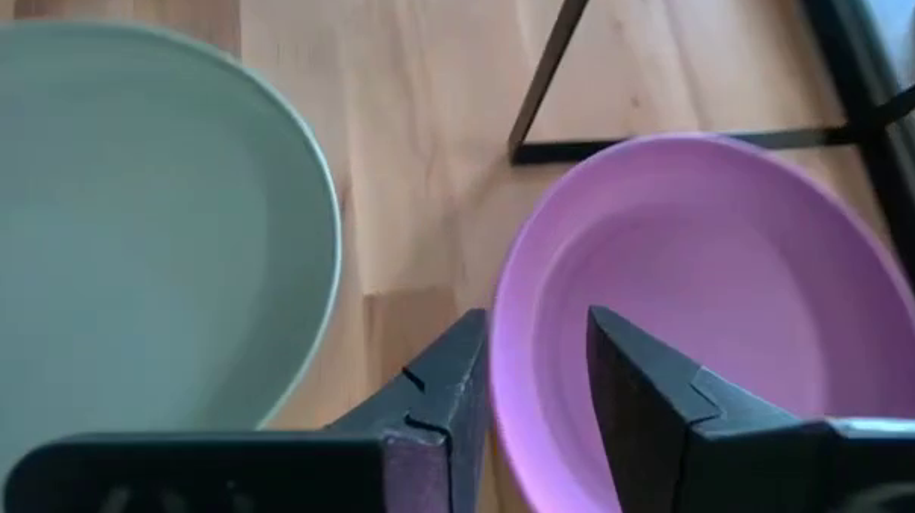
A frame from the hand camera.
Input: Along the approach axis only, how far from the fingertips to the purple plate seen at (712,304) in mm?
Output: 109
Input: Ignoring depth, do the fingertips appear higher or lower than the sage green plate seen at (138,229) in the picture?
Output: lower
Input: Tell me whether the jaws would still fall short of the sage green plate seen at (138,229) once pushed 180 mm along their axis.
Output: no
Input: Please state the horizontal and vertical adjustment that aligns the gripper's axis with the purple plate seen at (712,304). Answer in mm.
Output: right by 91, down by 51
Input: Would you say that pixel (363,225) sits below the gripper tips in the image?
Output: no
